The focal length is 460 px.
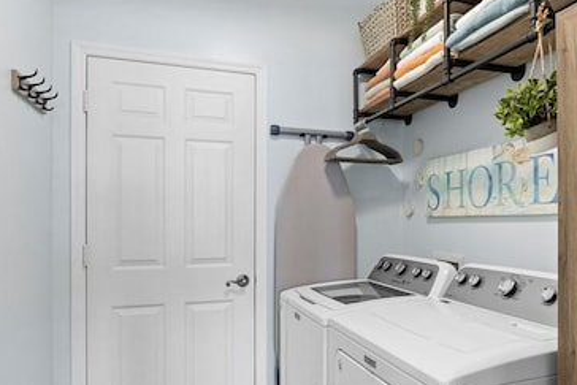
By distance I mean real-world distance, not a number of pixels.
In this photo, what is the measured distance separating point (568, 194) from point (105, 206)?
2140 millimetres

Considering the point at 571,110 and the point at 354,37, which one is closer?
the point at 571,110

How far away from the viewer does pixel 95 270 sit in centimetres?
243

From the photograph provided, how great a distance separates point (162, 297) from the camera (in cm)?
249

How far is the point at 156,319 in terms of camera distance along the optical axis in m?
2.48

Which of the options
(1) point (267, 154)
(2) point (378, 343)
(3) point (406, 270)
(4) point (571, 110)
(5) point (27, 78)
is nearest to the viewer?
(4) point (571, 110)

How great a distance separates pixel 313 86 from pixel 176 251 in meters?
1.22

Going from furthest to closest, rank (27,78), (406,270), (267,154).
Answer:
(267,154)
(406,270)
(27,78)

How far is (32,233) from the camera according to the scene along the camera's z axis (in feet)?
6.73

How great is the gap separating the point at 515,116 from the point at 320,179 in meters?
1.48

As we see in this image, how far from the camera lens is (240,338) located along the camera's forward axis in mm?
2561

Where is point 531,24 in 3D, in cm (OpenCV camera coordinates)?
(77, -53, 139)

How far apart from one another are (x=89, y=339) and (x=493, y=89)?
90.4 inches

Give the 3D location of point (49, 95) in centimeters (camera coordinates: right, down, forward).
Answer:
(-110, -44, 238)

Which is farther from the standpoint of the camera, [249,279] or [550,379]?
[249,279]

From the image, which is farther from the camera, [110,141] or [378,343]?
[110,141]

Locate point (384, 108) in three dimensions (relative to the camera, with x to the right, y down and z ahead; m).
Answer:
(0.53, -0.45, 2.45)

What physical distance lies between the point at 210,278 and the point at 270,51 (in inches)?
52.1

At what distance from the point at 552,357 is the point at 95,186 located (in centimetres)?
218

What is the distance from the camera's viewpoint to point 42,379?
2.14 meters

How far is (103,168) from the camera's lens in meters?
2.47

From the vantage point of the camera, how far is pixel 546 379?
1101mm

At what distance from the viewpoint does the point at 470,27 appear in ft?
5.30
